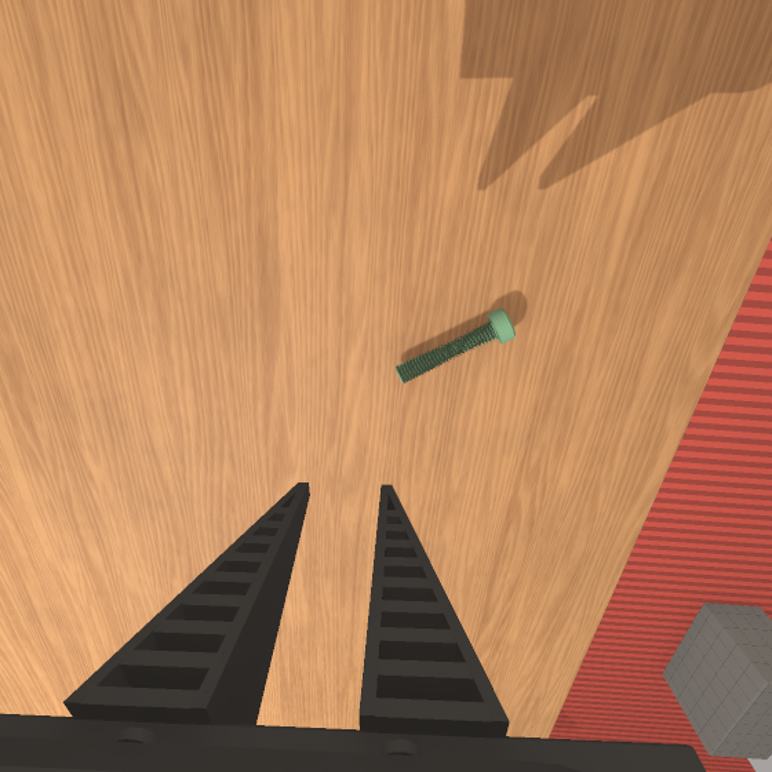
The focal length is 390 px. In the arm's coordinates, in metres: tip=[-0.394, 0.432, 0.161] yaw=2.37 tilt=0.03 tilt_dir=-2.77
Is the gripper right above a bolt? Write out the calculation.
Bolt: at (458, 346)
Spot straight below the gripper: (370, 353)
Offset right in the image ≈ 0.050 m
Offset up in the image ≈ 0.008 m
Image right, in the arm's axes = (cos(yaw), sin(yaw)) = (cos(2.37), sin(2.37)) = (-0.717, 0.697)
Image up, in the arm's axes = (-sin(yaw), cos(yaw)) = (-0.697, -0.717)
Move = offset right × image right + offset up × image up = 0.050 × (-0.717, 0.697) + 0.008 × (-0.697, -0.717) = (-0.041, 0.029) m
Goal = tip + move = (-0.394, 0.432) + (-0.041, 0.029) = (-0.435, 0.461) m
Length of the move = √((-0.041)² + 0.029²) = 0.050 m
Lined up (within 0.02 m)? 0.050 ≥ 0.02, so no
